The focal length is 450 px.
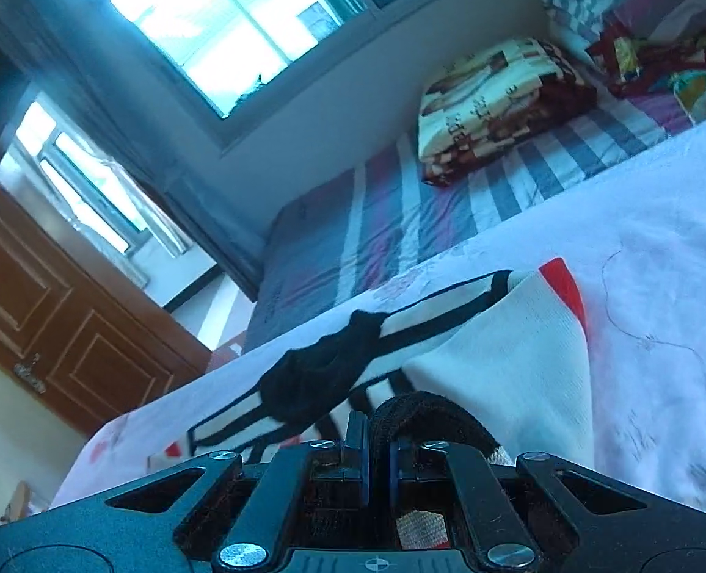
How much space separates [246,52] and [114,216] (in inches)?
109.29

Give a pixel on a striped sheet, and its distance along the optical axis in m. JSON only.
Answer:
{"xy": [378, 210], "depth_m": 1.346}

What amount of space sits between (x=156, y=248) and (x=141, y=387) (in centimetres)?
201.7

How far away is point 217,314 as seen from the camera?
306.0 centimetres

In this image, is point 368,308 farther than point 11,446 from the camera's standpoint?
No

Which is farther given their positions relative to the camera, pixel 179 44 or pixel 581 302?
pixel 179 44

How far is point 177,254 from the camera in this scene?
378.9 centimetres

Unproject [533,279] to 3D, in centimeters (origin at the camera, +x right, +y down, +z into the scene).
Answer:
(13.6, -0.7, 32.6)

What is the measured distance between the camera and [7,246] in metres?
1.888

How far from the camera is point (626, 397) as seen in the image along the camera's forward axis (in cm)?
22.7

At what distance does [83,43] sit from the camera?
1.487 m

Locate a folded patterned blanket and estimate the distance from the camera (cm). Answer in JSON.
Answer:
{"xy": [501, 106], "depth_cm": 103.1}

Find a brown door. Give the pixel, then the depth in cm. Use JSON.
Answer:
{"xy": [12, 295], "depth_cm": 182.9}

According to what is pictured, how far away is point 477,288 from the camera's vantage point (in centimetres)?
37.4

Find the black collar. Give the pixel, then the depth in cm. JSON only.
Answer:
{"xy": [317, 374], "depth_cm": 44.4}

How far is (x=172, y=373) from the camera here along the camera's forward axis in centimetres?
241.8

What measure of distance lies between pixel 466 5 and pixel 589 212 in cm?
147.7

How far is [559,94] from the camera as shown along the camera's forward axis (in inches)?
38.27

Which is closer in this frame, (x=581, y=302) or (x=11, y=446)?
(x=581, y=302)

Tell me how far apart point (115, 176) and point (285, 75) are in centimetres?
260.6

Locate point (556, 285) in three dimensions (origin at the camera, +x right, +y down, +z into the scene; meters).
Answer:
(0.148, -0.002, 0.309)
